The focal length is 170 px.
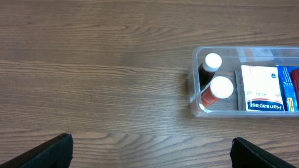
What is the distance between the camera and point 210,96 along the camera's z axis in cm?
26.4

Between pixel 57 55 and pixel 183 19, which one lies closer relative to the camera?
pixel 57 55

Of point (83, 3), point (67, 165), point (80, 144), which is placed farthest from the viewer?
point (83, 3)

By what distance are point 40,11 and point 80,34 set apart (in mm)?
150

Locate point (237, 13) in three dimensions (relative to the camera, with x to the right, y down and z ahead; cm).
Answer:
(25.3, -20.6, 47.5)

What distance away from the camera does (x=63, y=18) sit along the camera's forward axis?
1.521 feet

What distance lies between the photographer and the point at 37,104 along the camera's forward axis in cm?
37.9

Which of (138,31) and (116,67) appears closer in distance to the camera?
(116,67)

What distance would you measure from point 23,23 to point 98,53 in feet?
0.773

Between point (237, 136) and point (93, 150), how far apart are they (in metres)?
0.310

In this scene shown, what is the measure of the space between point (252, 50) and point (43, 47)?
49.2 centimetres

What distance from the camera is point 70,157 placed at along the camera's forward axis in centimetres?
9.5

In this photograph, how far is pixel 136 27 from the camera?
1.488 feet

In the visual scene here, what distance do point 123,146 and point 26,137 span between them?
0.685 ft

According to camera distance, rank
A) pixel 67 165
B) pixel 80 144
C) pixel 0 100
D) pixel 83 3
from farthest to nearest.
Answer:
pixel 83 3 > pixel 0 100 > pixel 80 144 > pixel 67 165

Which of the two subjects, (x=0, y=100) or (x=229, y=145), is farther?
(x=0, y=100)

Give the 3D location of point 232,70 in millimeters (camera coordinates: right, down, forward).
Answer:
(206, -34, 408)

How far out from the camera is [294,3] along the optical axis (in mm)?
488

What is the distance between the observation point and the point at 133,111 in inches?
14.78

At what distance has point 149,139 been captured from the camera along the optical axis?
355mm

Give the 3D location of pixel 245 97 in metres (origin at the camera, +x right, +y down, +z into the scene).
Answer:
(0.203, 0.028, 0.348)

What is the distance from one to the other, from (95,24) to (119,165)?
1.182 feet

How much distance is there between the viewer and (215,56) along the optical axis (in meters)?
0.292
